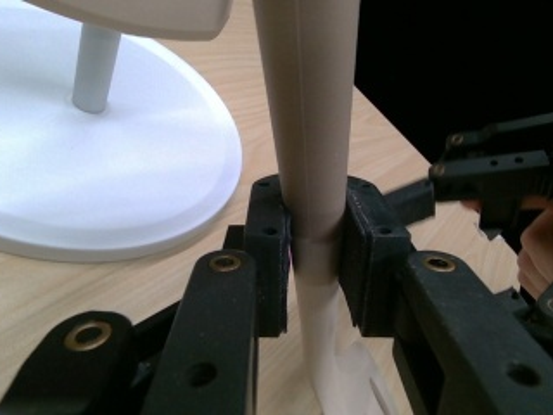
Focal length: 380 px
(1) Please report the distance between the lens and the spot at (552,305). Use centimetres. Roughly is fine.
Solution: 13
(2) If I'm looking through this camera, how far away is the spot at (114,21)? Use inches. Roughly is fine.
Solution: 6
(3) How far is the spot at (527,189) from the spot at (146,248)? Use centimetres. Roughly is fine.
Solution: 19
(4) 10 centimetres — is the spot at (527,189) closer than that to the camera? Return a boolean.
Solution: False
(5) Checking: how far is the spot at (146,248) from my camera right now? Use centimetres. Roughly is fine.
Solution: 20
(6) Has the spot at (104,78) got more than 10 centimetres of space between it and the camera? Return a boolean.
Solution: True
